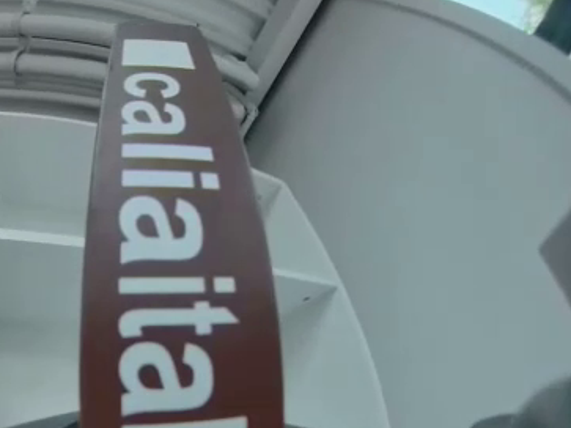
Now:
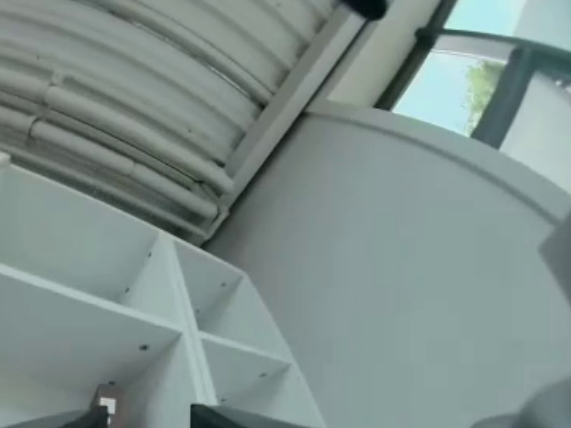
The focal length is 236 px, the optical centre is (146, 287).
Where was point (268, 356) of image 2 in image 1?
[310, 280]
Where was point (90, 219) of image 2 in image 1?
hidden
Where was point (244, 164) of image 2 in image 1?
[268, 56]
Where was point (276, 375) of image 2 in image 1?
[320, 298]
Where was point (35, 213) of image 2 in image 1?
[37, 155]
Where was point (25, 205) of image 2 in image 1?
[25, 150]
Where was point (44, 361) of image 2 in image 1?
[78, 309]
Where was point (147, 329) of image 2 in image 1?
hidden
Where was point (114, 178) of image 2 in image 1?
hidden
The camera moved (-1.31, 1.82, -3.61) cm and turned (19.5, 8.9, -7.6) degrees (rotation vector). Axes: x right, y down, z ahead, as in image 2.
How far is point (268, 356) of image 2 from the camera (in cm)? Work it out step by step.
Match in image 1: (310, 280)
Lens distortion: too large to triangulate
Estimated depth ≈ 42.0 cm
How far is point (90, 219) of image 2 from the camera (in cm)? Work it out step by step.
Match in image 1: hidden, so can't triangulate
Estimated depth ≈ 54.7 cm
